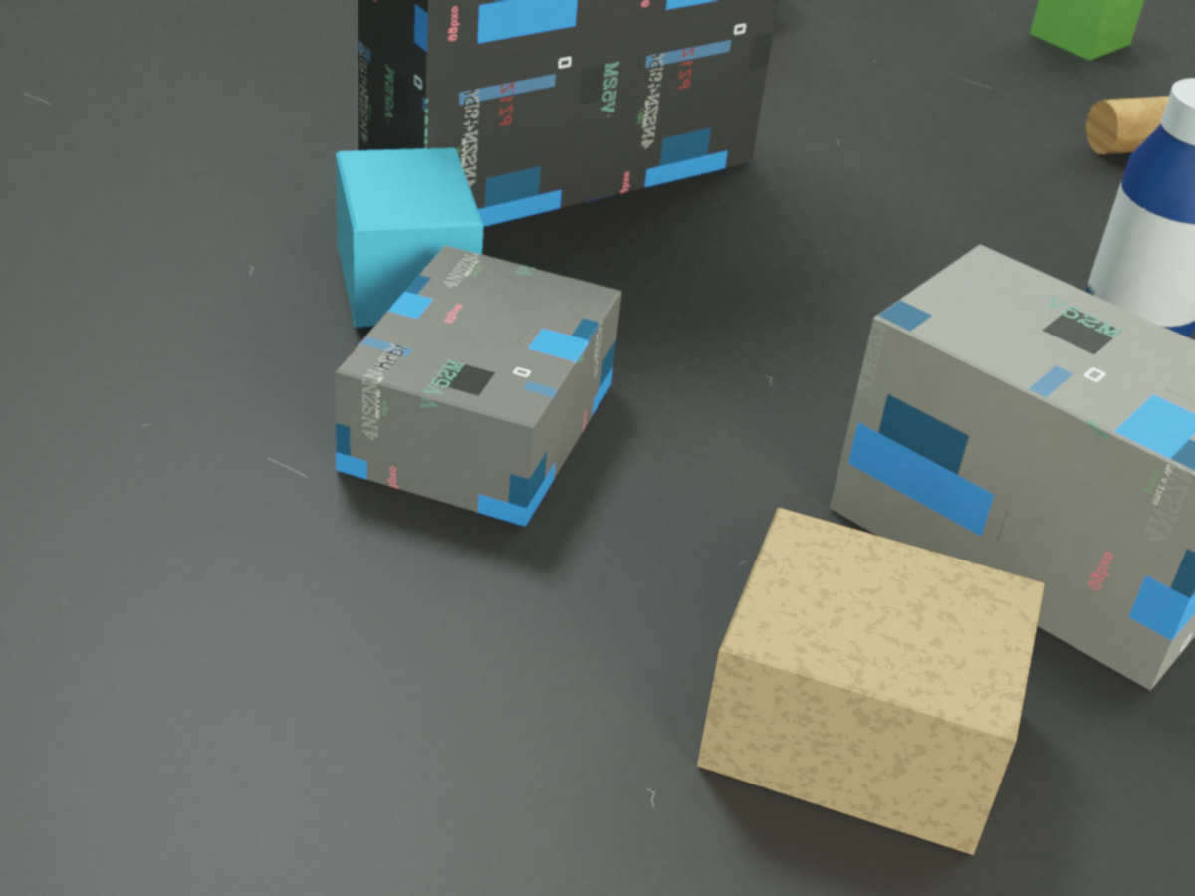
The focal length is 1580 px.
Camera distance of the box located at <873, 679> (inches)?

around 15.6 in

For this image, is the block located at <398, 221> less than 14 in away from the camera? Yes or no?

no

Tell me how far into the scene the point at <1164, 646> sits, measured from the camera. In inches, please.

around 17.9 in

What distance is the point at <298, 280> from the camera at (inches)?

around 23.6 in

how far apart the block located at <398, 221> and the point at <764, 263>
In inches, please.

around 6.3 in

What's the distance to the point at <281, 522> from the camera position (inches)?

around 19.3 in

Is it more than 8 in from the camera to the point at <819, 590>? Yes or no?

yes

